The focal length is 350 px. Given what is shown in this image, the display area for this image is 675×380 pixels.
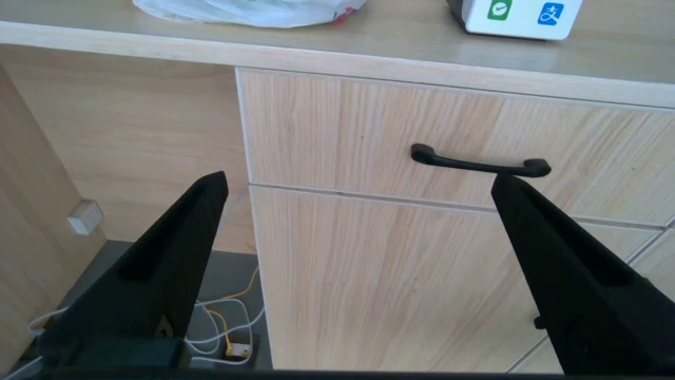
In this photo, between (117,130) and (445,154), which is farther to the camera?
(117,130)

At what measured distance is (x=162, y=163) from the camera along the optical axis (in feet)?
3.186

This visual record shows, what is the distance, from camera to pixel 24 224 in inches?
36.22

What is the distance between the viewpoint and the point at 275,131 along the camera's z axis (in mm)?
311

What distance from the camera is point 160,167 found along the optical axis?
98.1 centimetres

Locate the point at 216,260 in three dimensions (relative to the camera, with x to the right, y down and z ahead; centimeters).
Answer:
(-40.0, 20.4, 119.0)

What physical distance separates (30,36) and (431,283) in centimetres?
46.7

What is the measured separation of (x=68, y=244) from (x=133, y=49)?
3.451 feet

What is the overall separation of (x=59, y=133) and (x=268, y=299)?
82.4 cm

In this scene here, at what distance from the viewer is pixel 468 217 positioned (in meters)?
0.367

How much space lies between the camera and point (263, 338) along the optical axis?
103.4 centimetres

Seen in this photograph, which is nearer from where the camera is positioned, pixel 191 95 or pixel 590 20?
pixel 590 20

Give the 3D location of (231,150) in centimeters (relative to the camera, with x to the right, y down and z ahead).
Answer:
(-27.1, -12.9, 92.1)

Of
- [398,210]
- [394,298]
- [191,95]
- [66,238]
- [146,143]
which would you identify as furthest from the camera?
[66,238]

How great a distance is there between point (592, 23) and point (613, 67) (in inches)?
5.02

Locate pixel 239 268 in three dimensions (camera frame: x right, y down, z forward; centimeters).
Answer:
(-31.4, 22.7, 116.4)

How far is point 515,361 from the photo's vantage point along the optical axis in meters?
0.581

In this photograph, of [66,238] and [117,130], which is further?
[66,238]

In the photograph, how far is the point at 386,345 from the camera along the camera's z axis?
58.5 centimetres

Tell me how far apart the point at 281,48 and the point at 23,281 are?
1093mm

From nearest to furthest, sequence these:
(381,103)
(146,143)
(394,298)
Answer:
(381,103), (394,298), (146,143)

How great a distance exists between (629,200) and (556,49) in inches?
6.35

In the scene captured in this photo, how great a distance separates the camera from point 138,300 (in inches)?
2.94
